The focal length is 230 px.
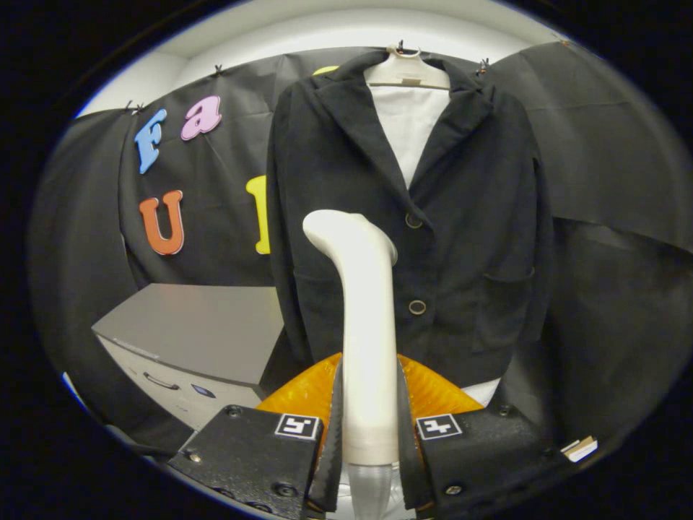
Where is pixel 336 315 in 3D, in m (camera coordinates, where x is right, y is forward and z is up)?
(-0.014, 0.295, -0.082)

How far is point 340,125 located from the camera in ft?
0.725

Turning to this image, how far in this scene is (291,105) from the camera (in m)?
0.243

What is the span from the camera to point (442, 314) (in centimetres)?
28.0

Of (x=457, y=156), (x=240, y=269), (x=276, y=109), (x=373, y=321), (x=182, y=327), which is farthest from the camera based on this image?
(x=240, y=269)

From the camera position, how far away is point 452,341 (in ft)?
0.935

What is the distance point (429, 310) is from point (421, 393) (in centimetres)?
20.2

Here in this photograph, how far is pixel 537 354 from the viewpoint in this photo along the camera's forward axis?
522 mm

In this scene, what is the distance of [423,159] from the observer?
239mm

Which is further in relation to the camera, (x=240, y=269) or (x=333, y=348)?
(x=240, y=269)

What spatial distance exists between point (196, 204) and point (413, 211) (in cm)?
84.1

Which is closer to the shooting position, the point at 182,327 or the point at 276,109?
the point at 276,109

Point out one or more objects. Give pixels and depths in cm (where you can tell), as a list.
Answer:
- hanger [406, 70]
- shirt [408, 126]: 24.2 cm
- cabinet [195, 339]: 32.0 cm
- white garment steamer [363, 318]: 12.0 cm
- jacket [411, 217]: 25.3 cm

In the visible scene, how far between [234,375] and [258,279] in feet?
2.073

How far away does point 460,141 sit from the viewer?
0.226 m

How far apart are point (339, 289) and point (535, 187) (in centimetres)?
32.7

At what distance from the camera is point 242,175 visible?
71.0 centimetres

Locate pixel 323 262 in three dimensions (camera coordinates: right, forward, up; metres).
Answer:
(-0.028, 0.282, -0.003)
